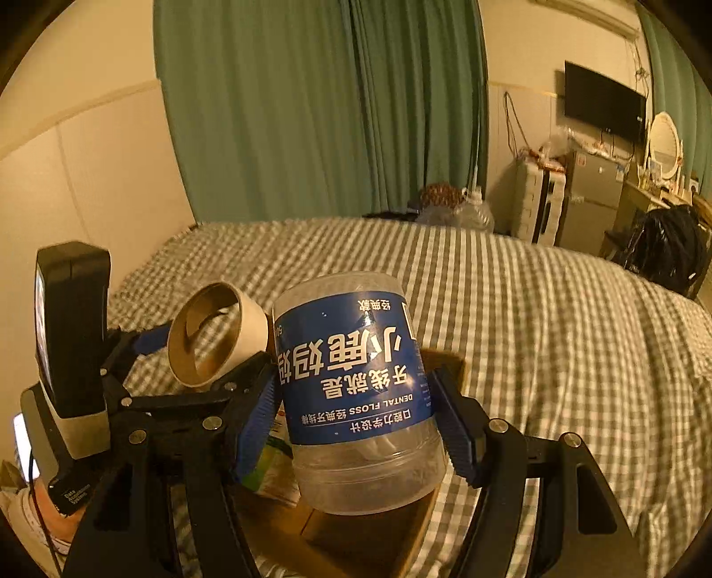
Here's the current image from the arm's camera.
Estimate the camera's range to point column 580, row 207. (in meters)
1.194m from the camera.
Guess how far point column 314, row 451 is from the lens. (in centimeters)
It's about 8.2cm away.
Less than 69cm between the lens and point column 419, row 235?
Yes.
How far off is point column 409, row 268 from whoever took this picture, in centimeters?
Its depth is about 41.7cm.
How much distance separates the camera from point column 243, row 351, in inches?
I'd estimate 6.3in.
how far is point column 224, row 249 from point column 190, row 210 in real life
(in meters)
That's roughly 0.276m.
